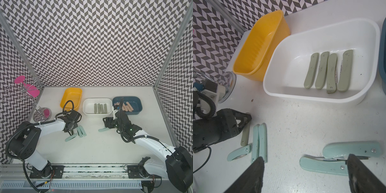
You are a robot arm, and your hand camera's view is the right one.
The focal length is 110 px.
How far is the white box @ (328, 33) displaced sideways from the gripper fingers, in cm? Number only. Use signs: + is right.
6.9
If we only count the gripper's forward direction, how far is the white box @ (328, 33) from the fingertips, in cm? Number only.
22.7
